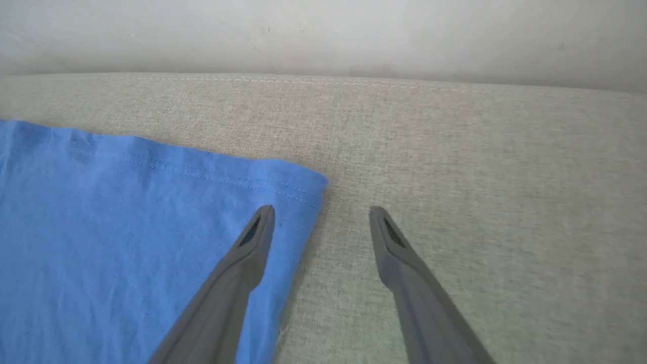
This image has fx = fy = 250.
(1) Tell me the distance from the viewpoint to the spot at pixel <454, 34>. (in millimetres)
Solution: Around 215 mm.
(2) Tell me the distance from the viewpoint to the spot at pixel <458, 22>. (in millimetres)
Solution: Around 204 mm.
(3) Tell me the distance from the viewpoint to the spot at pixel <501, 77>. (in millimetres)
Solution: Around 250 mm.
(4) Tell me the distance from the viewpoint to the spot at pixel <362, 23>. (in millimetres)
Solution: Around 220 mm.
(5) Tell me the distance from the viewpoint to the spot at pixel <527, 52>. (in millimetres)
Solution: Around 217 mm.
